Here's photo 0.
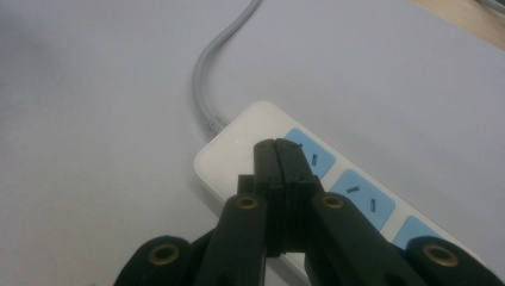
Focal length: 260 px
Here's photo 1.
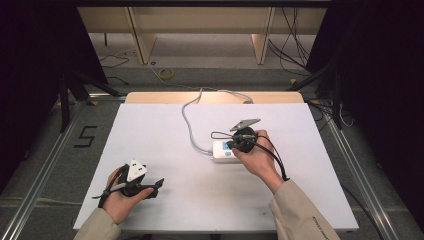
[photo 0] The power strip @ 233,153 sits 161mm from the camera.
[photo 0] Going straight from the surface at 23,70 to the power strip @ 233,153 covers 210mm.
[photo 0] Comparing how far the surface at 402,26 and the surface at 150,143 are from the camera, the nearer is the surface at 150,143.
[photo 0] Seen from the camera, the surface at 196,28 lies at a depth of 250mm.
